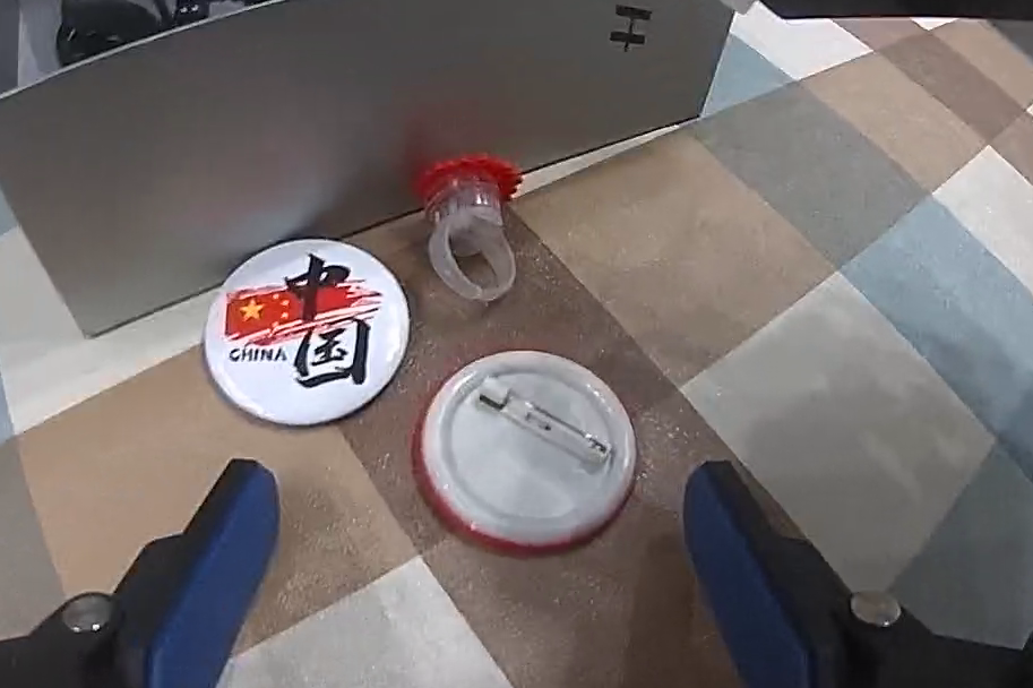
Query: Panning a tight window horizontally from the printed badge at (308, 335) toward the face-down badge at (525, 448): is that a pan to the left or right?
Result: right
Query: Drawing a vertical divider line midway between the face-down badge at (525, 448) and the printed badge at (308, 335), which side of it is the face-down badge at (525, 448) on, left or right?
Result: right
